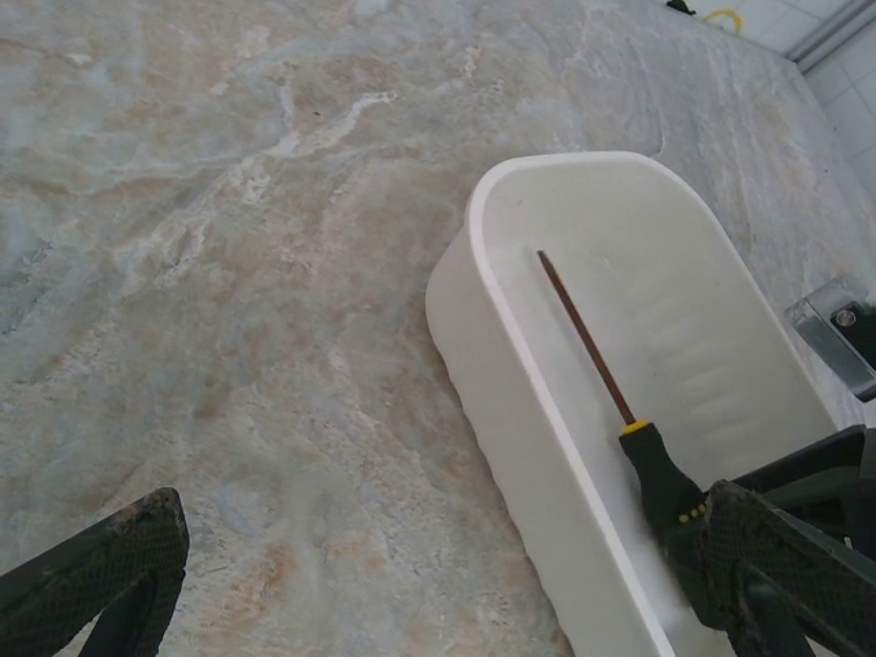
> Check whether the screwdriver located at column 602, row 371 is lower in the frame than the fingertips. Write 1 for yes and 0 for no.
0.
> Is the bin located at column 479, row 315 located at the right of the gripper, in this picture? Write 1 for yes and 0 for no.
1
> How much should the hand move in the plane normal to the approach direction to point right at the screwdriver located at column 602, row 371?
The gripper should go 8.1 centimetres to the right and 6.7 centimetres down.
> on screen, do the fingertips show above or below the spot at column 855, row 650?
In the photo, the fingertips are above the spot at column 855, row 650.
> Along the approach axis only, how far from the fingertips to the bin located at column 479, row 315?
10.5 centimetres ahead.
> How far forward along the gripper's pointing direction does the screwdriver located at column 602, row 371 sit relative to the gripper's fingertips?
15.7 centimetres along the approach axis.
